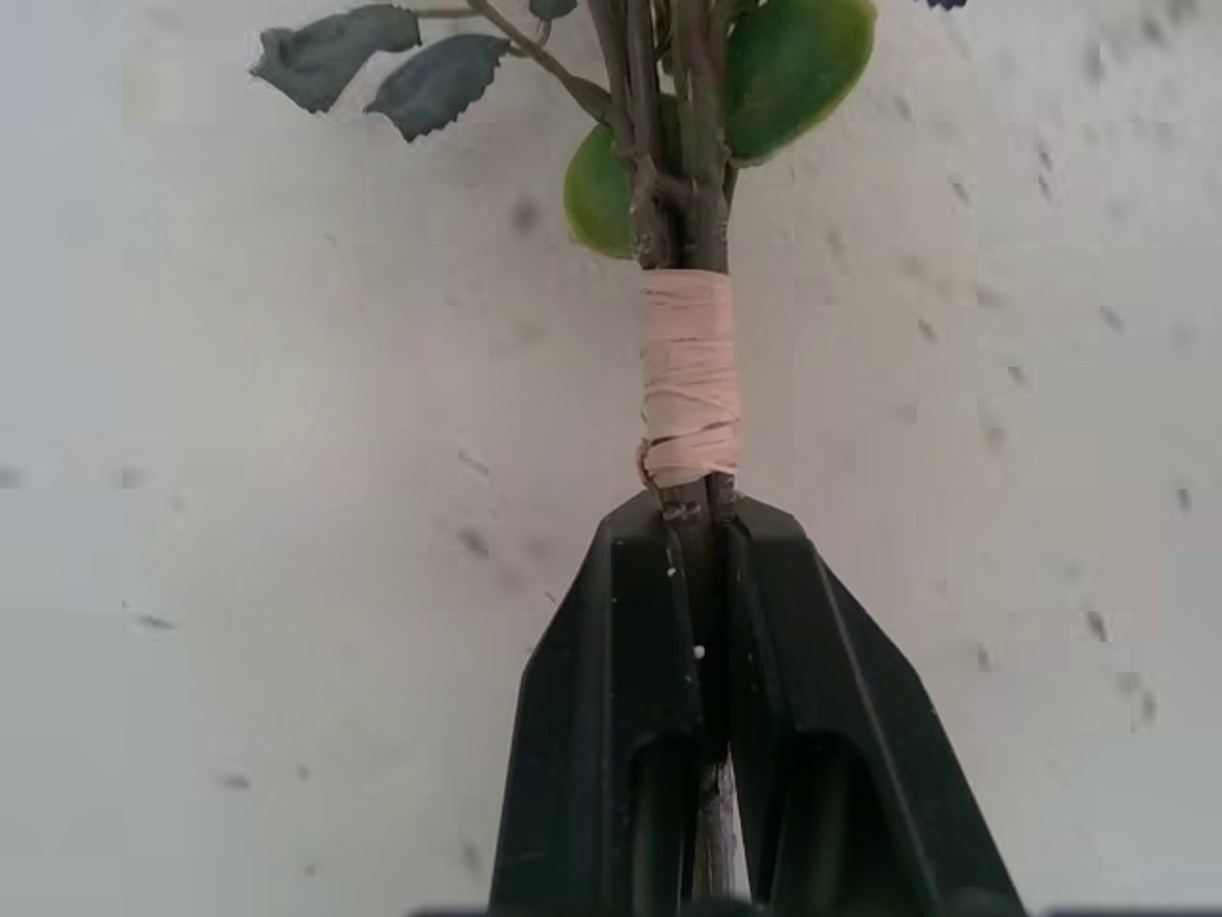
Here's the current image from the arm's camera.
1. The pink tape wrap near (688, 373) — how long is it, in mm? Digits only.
26
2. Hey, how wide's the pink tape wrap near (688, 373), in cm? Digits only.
1.1
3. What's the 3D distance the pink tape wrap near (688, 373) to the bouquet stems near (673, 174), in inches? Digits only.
1.0
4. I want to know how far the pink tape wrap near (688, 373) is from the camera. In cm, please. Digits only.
9.3
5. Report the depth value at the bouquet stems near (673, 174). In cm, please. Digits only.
9.4
